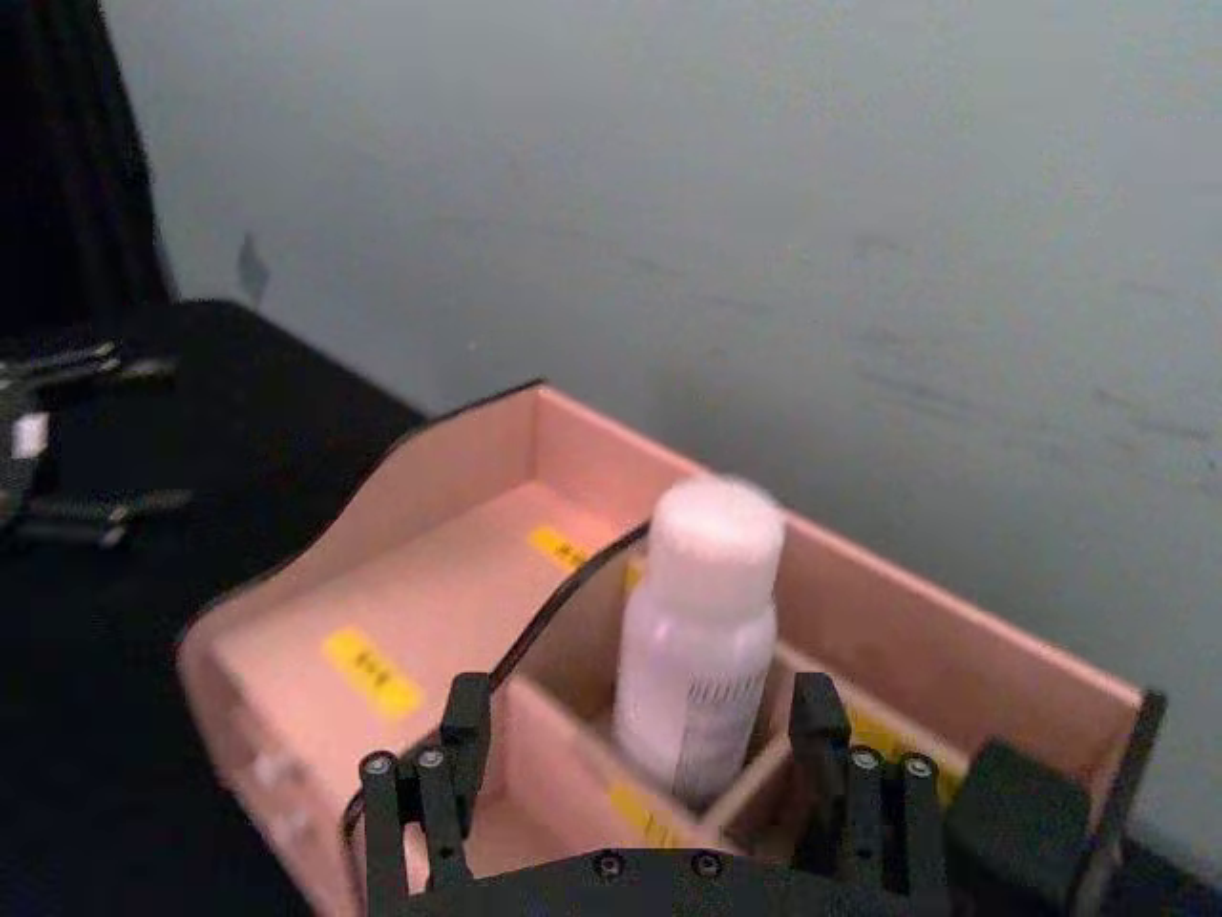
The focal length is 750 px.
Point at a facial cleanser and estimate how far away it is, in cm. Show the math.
Pixel: (697, 640)
Endpoints: (620, 627), (773, 653)
Size in pixels = √((773 - 620)² + (653 - 627)²) = 155 px
Actual size ≈ 4.3 cm
Distance from the camera = focal length × actual size / size in pixels = 750 × 4.3 / 155 = 20.8 cm
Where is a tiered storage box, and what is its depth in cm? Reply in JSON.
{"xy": [430, 562], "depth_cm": 33.6}
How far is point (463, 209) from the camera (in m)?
0.499
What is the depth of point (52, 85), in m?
0.742
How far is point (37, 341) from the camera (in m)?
0.678
